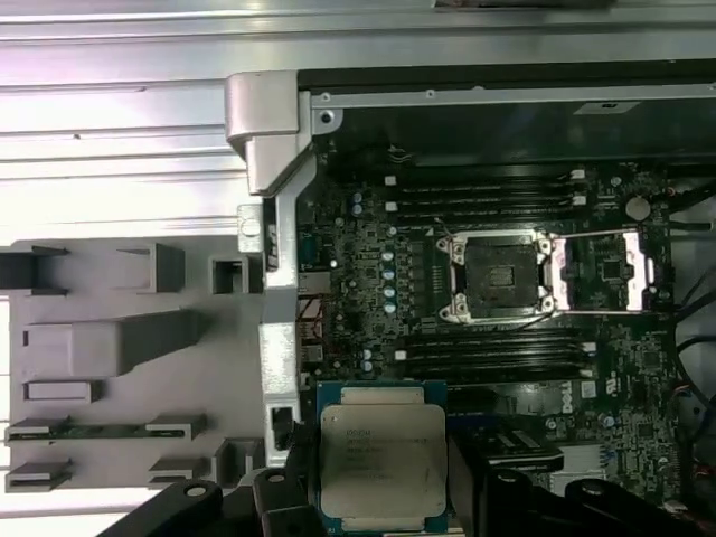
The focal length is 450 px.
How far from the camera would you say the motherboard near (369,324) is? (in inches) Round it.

That's 14 inches.

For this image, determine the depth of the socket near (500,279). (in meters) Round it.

The depth is 0.36 meters.

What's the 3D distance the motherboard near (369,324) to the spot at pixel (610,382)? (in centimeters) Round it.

They're about 20 centimeters apart.

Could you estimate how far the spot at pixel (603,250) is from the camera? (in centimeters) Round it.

I'd estimate 36 centimeters.

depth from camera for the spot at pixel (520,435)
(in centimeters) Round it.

Depth: 32 centimeters.

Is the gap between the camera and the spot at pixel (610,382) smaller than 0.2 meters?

No

